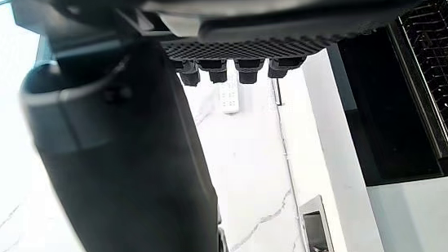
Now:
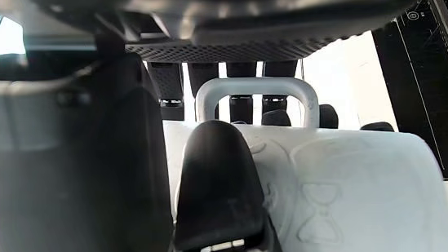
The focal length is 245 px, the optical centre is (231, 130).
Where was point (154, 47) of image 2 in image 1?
on the gripper
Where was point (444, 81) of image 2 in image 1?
[395, 92]
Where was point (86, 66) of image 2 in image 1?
on the gripper
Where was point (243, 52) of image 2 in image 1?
on the gripper
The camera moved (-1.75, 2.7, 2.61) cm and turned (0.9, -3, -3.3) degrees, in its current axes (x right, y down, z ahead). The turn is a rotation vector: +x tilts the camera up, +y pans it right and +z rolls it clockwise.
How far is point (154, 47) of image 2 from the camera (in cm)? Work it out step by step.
Same point in image 1: it moves with the camera, so can't triangulate
Estimated depth ~ 6.8 cm
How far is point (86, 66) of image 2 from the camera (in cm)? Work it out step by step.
Same point in image 1: it moves with the camera, so can't triangulate
Estimated depth ~ 4.7 cm
